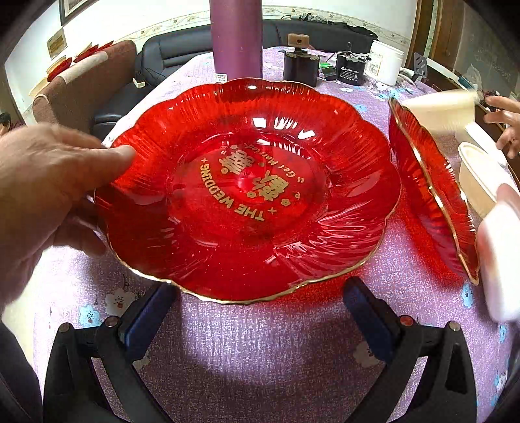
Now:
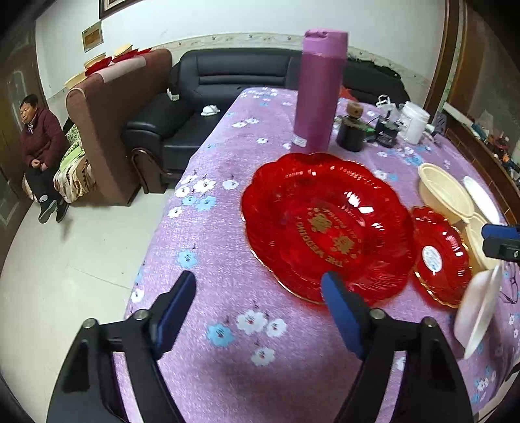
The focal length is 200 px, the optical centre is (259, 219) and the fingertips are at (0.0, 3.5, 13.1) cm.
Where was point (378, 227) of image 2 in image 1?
[329, 156]
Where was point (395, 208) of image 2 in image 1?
[354, 124]
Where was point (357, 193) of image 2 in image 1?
[294, 116]
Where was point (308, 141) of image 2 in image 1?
[229, 75]
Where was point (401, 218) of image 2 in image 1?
[364, 135]
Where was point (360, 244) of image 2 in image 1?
[300, 184]
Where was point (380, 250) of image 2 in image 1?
[335, 189]
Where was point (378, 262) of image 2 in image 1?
[331, 208]
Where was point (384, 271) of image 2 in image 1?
[343, 222]
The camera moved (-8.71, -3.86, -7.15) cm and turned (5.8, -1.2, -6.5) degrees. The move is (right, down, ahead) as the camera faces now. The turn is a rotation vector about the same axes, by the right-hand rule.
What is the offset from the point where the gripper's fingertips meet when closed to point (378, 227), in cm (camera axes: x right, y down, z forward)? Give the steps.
Same point in image 1: (329, 156)
Lens distortion: too large to triangulate
Depth ≈ 22.1 cm
Right of the camera ≈ 15.1 cm
Down from the camera ≈ 1.1 cm
From the fingertips = (right, down, depth) - fingertips = (15.1, 1.1, 22.1) - (0.0, 3.5, 13.1) = (15.1, -2.4, 9.0) cm
Would the fingertips close on that exact spot? no
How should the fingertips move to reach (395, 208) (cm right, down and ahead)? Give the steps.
Same point in image 1: (354, 124)
Lens distortion: too large to triangulate
Depth ≈ 21.0 cm
Right of the camera ≈ 17.2 cm
Down from the camera ≈ -1.3 cm
From the fingertips = (right, down, depth) - fingertips = (17.2, -1.3, 21.0) - (0.0, 3.5, 13.1) = (17.2, -4.8, 7.9) cm
Would the fingertips close on that exact spot? no
